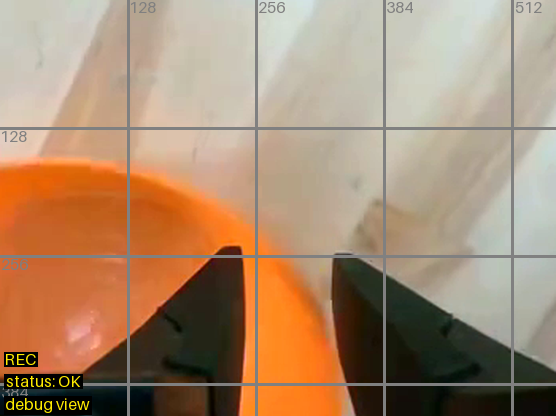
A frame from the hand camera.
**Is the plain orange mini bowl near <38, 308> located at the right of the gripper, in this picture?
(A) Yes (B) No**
B

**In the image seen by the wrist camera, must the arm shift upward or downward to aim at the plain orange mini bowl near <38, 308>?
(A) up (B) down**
B

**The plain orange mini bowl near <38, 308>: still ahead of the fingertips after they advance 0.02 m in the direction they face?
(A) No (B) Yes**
B

